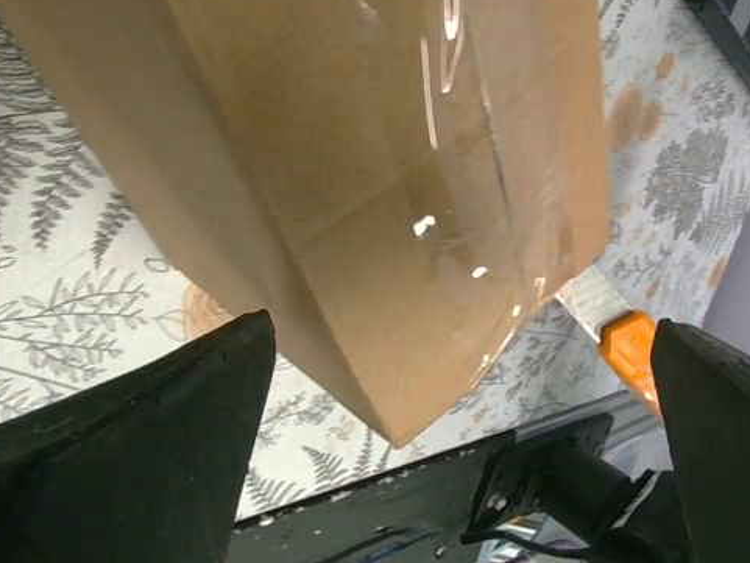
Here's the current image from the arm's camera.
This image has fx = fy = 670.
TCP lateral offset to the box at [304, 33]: 2.3 cm left
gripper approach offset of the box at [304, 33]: 0.9 cm
